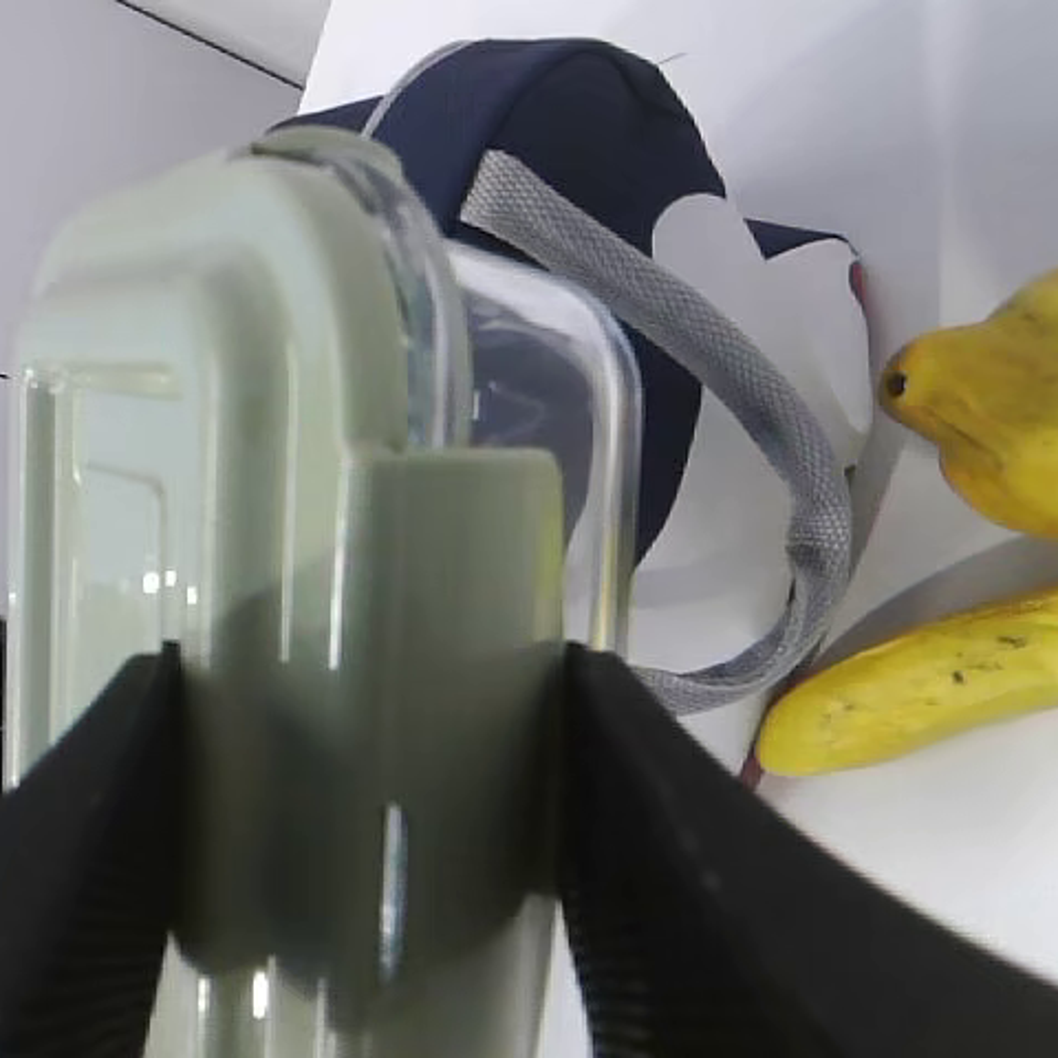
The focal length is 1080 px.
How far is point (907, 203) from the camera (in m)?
0.39
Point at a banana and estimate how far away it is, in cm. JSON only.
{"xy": [992, 662], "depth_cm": 29.7}
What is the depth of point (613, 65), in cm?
28.0
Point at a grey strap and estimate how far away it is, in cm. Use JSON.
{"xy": [512, 203], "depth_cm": 24.1}
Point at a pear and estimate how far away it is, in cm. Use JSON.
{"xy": [986, 391], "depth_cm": 28.3}
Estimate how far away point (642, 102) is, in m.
0.29
